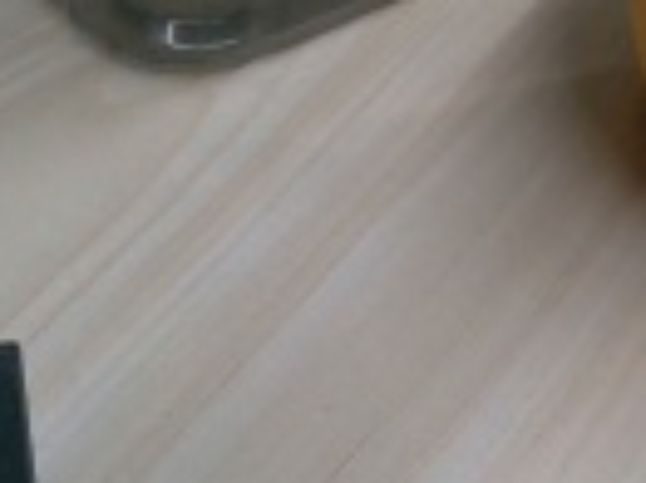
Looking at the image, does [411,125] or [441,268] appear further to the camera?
[411,125]

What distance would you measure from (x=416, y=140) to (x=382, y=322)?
50 millimetres

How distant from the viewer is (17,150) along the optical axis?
0.709 feet

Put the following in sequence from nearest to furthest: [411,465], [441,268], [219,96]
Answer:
[411,465] < [441,268] < [219,96]

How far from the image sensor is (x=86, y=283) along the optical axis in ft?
0.645

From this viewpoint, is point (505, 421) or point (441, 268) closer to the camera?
point (505, 421)

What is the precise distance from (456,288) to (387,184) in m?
0.029

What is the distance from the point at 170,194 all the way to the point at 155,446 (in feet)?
0.184

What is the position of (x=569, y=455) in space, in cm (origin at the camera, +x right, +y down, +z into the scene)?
(4.4, 3.8, 18.5)

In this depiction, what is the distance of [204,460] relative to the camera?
0.176m

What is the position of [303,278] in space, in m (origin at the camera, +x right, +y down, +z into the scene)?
(-0.003, 0.007, 0.204)

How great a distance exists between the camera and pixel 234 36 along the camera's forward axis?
233mm

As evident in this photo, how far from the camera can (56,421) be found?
178 millimetres

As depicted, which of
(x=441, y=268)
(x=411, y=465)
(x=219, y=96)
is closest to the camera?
(x=411, y=465)

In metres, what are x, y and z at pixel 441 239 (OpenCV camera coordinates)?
(0.024, 0.000, 0.215)

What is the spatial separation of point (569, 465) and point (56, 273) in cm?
9.8

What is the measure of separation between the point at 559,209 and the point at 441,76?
0.045 m

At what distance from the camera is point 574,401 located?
0.192 meters

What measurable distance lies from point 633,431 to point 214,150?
10.0 centimetres

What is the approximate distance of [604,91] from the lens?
0.252m

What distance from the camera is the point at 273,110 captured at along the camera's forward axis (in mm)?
232

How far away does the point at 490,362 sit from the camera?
0.196 meters
